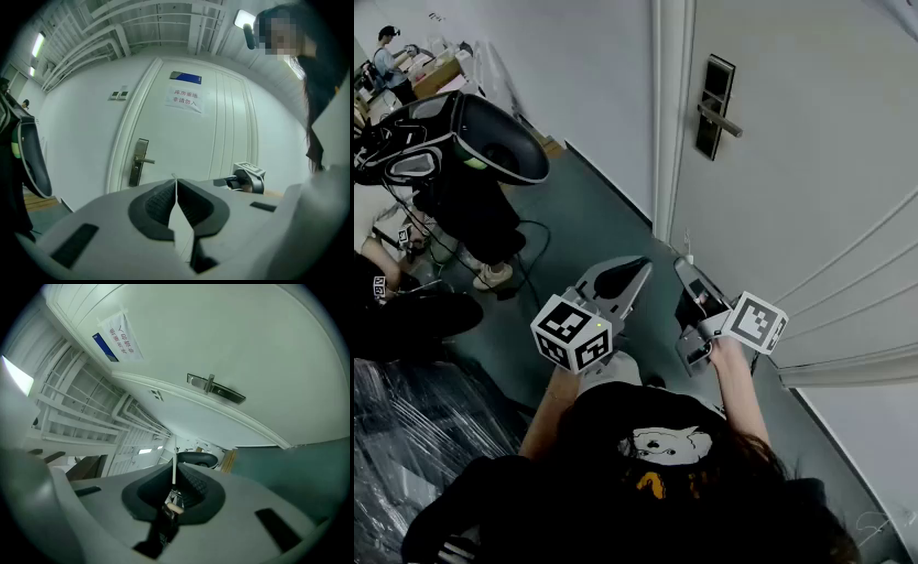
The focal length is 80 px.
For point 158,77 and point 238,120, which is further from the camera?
point 158,77

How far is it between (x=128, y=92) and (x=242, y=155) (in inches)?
40.31

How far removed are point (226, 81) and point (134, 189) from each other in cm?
101.1

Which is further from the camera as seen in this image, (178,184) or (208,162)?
(208,162)

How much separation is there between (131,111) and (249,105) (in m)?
1.000

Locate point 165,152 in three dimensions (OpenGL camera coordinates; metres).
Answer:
(-0.062, -0.080, -0.498)

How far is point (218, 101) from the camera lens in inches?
22.86

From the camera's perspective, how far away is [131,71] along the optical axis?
0.649 meters

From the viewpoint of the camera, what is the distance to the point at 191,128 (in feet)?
1.740

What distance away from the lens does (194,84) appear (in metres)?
0.607

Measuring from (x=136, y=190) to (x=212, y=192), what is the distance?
76 mm

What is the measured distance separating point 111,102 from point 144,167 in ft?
2.033

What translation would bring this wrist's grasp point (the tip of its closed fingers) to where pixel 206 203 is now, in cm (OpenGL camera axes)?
(1.8, -0.1, 5.2)

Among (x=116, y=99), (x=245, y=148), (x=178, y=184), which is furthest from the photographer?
(x=116, y=99)

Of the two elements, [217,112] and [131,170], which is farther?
[217,112]

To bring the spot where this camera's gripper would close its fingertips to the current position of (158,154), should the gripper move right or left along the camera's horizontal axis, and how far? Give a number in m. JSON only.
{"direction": "left", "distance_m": 0.113}

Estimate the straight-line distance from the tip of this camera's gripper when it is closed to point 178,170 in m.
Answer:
0.392

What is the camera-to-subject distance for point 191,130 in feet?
1.734

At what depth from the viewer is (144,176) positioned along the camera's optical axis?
0.466 meters

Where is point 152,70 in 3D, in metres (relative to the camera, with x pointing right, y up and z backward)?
(-0.215, 0.665, -0.628)

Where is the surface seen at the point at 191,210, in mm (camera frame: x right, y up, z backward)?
(17, -78, -75)

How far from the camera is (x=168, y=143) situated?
0.509 meters

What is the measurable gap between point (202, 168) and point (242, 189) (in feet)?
1.279

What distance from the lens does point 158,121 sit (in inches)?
21.10

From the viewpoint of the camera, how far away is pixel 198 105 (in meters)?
0.566

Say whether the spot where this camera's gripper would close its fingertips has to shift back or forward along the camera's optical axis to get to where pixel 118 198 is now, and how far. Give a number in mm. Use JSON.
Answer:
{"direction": "back", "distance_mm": 55}

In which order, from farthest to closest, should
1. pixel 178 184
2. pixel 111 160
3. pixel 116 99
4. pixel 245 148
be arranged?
pixel 116 99
pixel 245 148
pixel 111 160
pixel 178 184
